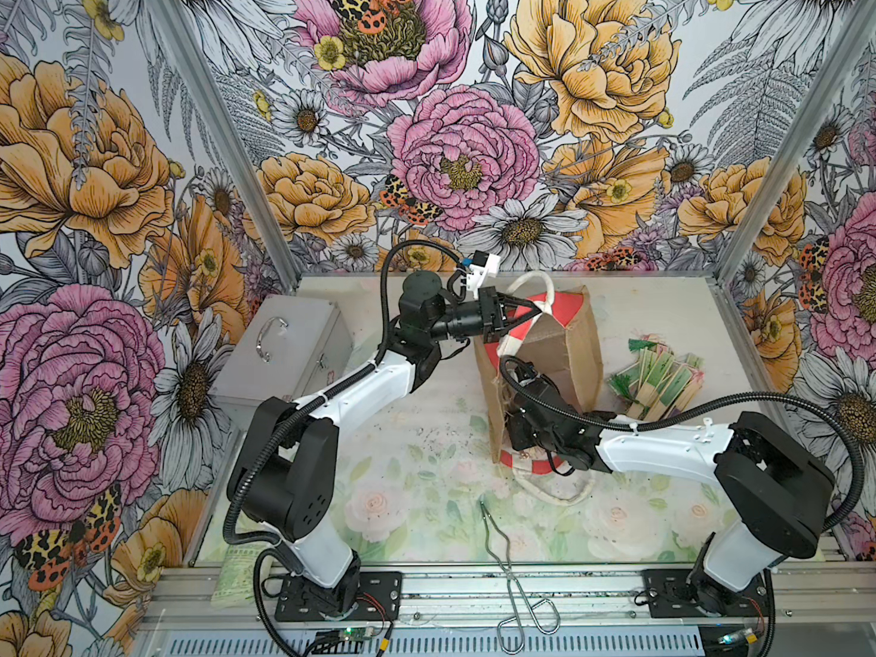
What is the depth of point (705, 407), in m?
0.515
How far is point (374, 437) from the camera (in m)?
0.941
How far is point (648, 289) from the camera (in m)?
1.219
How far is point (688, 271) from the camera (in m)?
1.283
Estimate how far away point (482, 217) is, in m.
1.129
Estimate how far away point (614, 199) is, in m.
1.096
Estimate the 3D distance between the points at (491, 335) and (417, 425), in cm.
34.0
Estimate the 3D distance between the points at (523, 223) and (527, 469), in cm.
60.9
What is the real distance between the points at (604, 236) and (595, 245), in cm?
3.4
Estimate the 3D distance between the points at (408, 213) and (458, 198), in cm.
13.7
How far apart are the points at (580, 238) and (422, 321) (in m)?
0.668
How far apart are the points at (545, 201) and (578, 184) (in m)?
0.087
